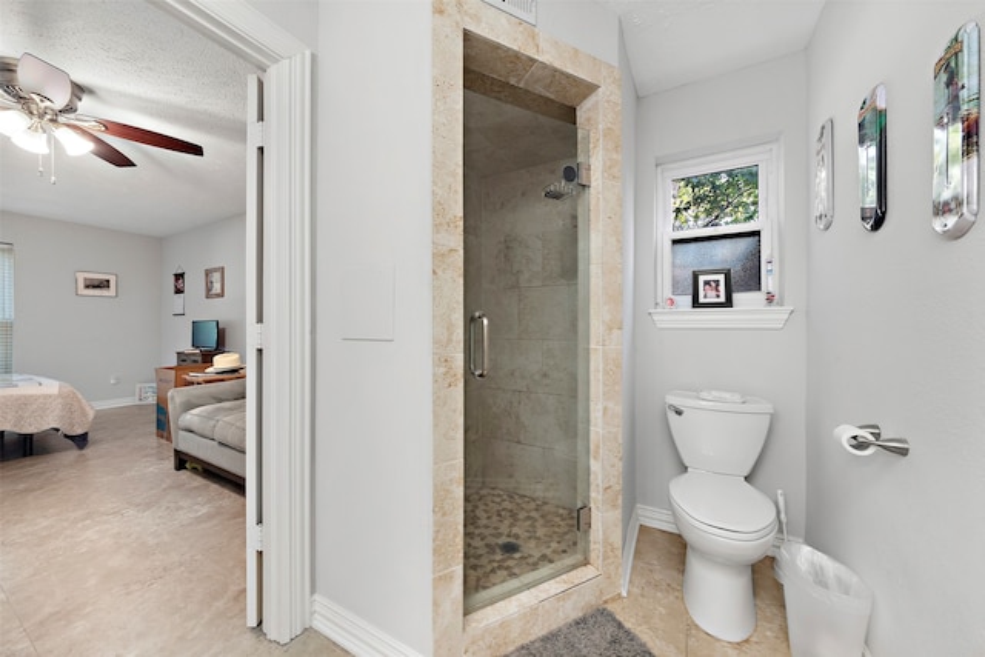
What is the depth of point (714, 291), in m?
2.20
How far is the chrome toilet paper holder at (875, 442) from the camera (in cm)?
112.9
